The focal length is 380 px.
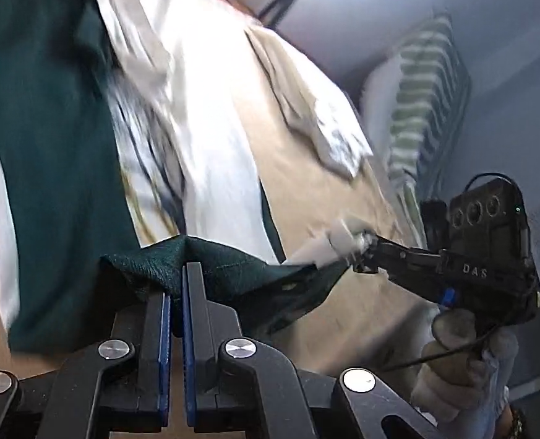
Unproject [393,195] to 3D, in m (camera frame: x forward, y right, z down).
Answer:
(0.887, 0.300, -0.051)

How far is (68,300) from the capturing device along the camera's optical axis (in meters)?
0.171

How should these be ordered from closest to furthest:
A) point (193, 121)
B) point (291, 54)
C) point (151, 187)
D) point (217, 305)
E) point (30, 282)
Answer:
1. point (217, 305)
2. point (30, 282)
3. point (151, 187)
4. point (193, 121)
5. point (291, 54)

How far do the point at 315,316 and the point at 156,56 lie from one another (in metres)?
0.290

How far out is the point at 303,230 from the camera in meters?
0.422

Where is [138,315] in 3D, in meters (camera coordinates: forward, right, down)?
(0.094, -0.034, 0.026)

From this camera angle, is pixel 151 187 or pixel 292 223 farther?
pixel 292 223

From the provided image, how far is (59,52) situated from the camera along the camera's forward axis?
0.227m

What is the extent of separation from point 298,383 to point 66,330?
0.458 feet

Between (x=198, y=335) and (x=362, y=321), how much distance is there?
0.409 metres

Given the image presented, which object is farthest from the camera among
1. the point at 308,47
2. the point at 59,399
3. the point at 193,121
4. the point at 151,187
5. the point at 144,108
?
the point at 308,47

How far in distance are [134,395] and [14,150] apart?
0.549ft

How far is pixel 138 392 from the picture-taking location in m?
0.071

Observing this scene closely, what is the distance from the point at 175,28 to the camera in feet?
1.254

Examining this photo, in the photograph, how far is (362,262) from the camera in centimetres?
28.7

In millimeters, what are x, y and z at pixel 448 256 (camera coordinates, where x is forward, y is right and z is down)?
(263, 135, 30)

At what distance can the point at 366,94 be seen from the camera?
1.014 m

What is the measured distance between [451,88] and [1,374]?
129.2 centimetres

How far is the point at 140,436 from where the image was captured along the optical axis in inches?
6.88

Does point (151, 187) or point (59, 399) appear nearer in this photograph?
point (59, 399)

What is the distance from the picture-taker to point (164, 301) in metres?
0.100

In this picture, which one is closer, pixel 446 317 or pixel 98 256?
pixel 98 256

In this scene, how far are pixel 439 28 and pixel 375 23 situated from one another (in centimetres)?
21.5
